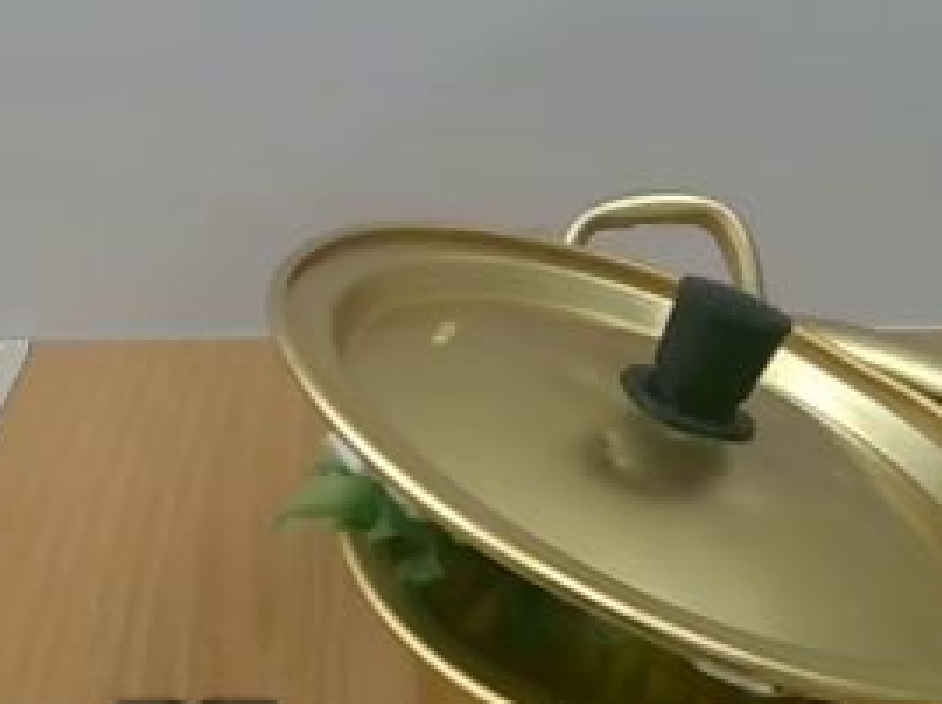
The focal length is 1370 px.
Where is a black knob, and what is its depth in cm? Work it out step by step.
Location: (723, 334)
Edges: (678, 430), (728, 288)
Apparent size = sqrt((728 - 678)**2 + (430 - 288)**2) = 151 px
Physical size ~ 2.8 cm
Depth = focal length * physical size / apparent size = 1370 * 2.8 / 151 = 25.4 cm
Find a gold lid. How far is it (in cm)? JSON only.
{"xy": [863, 558], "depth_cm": 25.0}
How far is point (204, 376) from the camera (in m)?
0.471
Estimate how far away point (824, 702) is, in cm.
20.3
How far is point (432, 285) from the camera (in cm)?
30.2
